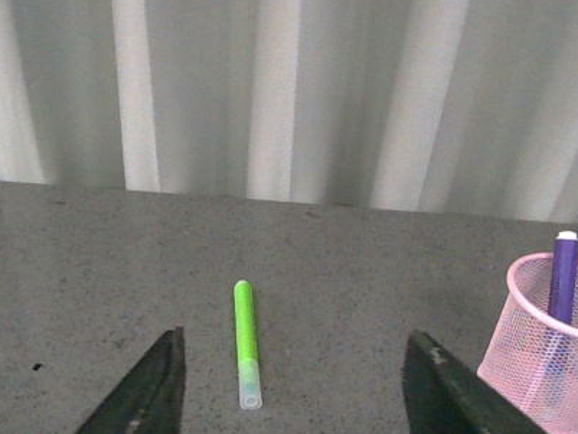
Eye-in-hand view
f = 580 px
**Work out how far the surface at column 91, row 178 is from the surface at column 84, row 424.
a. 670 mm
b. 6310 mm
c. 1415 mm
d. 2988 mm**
a. 670 mm

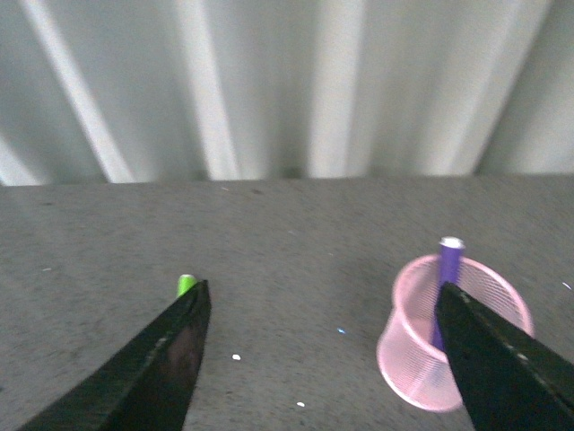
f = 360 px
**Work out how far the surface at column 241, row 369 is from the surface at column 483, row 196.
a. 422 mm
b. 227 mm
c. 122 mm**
a. 422 mm

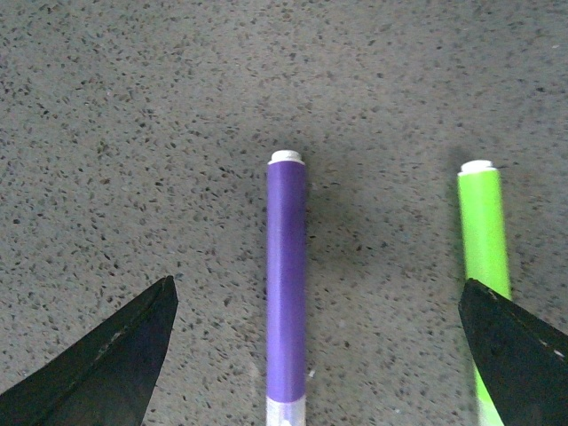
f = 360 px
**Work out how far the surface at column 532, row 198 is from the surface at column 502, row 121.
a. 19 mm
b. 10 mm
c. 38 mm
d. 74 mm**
c. 38 mm

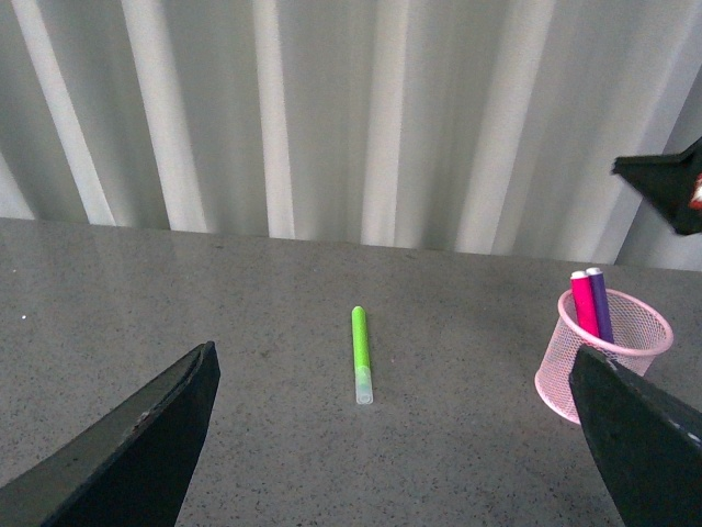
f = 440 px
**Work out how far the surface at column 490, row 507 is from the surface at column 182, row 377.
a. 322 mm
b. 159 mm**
a. 322 mm

